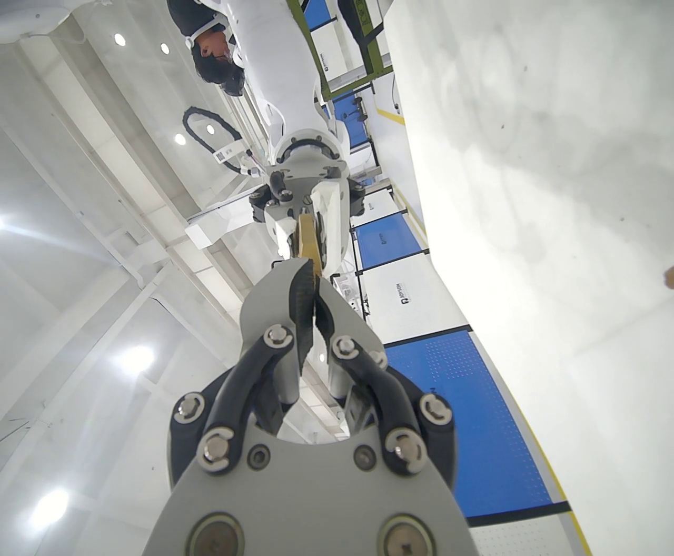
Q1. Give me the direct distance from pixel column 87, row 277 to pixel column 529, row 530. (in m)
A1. 4.282 m

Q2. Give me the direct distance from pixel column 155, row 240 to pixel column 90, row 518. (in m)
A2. 3.171 m

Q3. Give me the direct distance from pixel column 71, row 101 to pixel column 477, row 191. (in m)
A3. 4.361 m

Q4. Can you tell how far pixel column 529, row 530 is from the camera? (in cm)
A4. 129.9 cm

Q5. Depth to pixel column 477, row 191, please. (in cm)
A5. 32.2 cm

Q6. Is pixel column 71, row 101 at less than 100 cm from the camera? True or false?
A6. false

